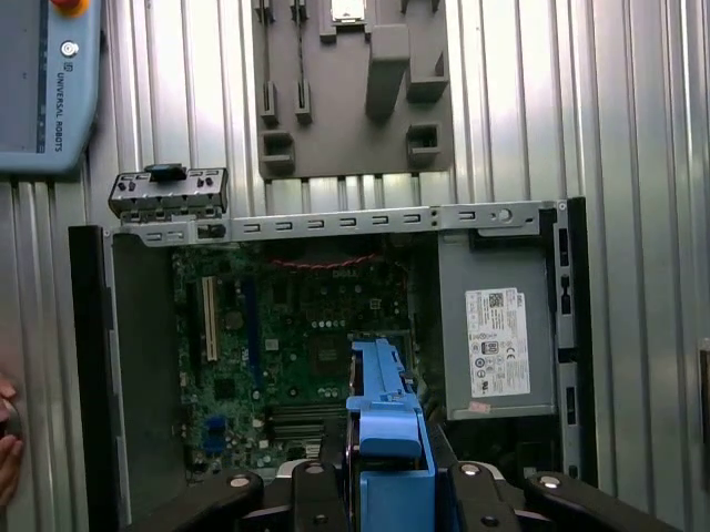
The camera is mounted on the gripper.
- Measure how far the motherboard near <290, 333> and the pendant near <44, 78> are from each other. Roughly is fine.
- 36 centimeters.
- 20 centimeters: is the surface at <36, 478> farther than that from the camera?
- Yes.
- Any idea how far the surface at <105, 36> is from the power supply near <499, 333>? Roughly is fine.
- 50 centimeters.
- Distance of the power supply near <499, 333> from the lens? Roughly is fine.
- 32 centimeters.
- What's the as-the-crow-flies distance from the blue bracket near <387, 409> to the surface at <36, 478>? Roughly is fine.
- 54 centimeters.
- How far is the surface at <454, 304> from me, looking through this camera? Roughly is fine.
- 32 centimeters.
